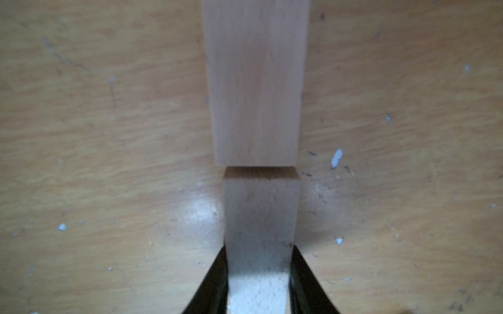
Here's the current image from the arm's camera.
Euclidean distance, fingertips → the narrow pale plank at pixel (x=254, y=266)? Give it in inches. Number only.
0.8
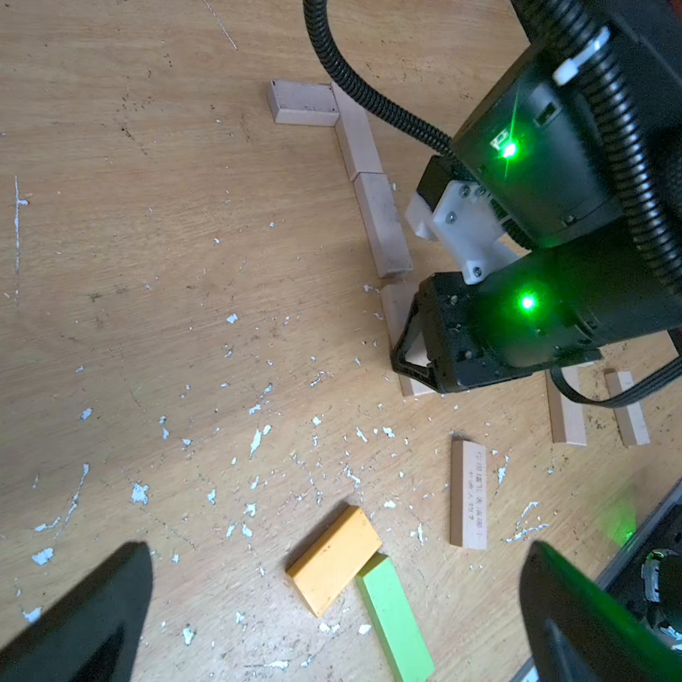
Euclidean distance, fingertips → the green block at pixel (x=377, y=578)? Give it in inches. Number only.
7.4
